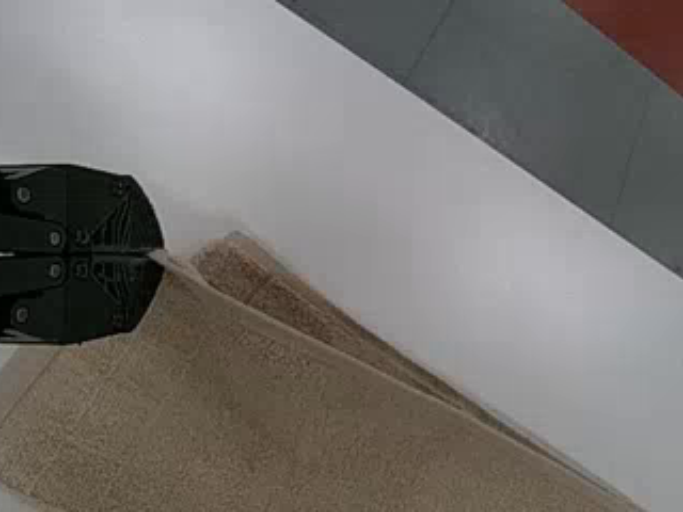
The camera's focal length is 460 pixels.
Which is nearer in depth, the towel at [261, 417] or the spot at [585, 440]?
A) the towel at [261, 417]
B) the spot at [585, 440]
A
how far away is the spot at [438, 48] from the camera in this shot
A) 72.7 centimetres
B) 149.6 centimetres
B
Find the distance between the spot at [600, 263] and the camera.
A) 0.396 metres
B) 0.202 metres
A
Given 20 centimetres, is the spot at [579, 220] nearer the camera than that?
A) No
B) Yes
A
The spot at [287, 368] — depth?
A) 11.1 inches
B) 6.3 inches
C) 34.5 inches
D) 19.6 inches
A
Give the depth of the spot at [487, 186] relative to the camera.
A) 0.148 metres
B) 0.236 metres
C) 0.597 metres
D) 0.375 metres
D
